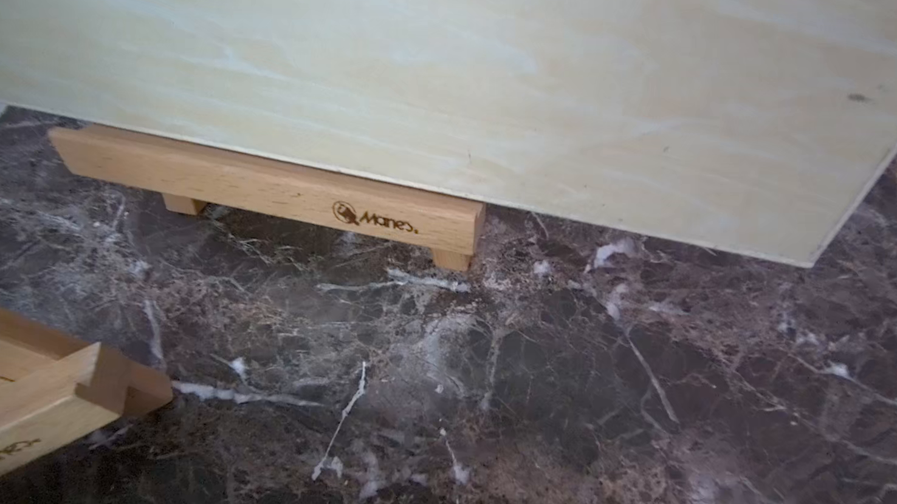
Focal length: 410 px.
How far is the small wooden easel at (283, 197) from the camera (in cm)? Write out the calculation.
Real span: about 19.0 cm
Edge pixels: (58, 151), (477, 237)
Apparent span = sqrt((477 - 58)^2 + (237 - 151)^2) = 428 px
Distance = focal length * real span / apparent span = 410 * 19.0 / 428 = 18.2 cm
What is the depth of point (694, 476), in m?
0.197
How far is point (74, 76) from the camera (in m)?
0.177
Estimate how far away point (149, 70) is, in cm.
16.8
